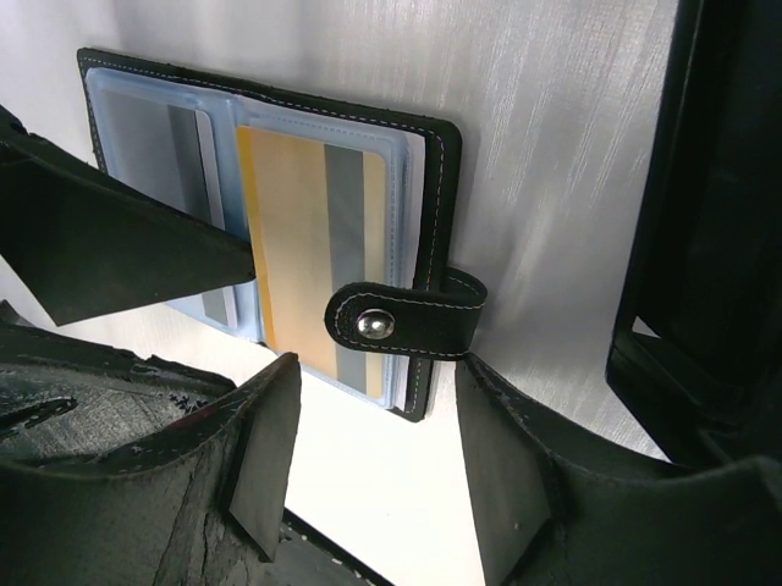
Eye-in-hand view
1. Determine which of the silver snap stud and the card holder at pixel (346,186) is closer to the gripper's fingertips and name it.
the silver snap stud
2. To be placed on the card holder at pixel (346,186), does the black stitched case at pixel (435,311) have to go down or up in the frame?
up
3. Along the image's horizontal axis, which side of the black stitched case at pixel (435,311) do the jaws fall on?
left
